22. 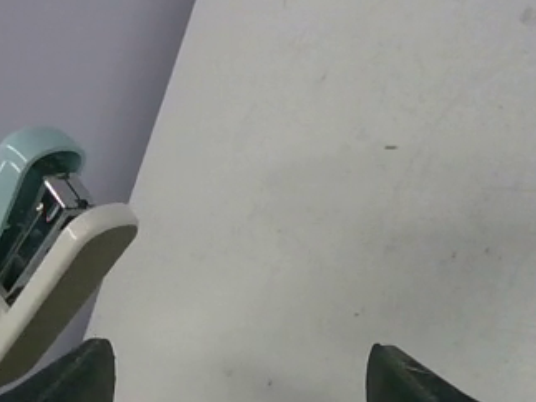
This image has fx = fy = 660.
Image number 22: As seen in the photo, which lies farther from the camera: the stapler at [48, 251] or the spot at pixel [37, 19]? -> spot at pixel [37, 19]
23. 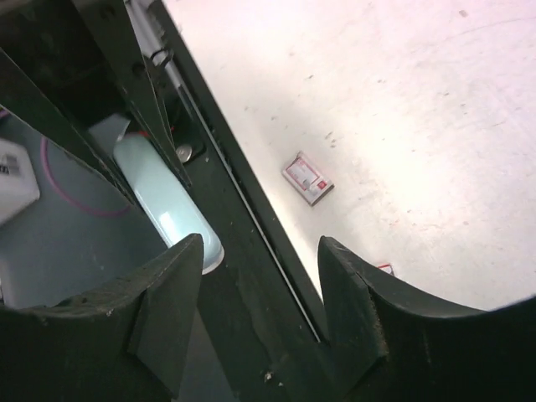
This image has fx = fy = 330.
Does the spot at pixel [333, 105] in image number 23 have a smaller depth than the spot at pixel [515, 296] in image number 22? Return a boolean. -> False
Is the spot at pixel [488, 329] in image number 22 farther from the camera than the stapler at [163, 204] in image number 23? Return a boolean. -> True
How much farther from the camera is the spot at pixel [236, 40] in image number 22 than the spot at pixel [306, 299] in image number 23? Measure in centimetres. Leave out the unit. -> 32.0
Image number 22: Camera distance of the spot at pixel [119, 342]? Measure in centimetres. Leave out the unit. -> 70.6
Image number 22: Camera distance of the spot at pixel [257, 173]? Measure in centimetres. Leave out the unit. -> 62.4
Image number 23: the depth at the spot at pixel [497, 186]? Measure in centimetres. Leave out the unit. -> 37.1
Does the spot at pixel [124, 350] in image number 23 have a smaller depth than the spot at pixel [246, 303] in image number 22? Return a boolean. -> True
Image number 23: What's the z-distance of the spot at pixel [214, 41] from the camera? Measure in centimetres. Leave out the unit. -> 55.8
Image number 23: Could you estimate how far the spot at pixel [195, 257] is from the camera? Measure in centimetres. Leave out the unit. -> 13.1
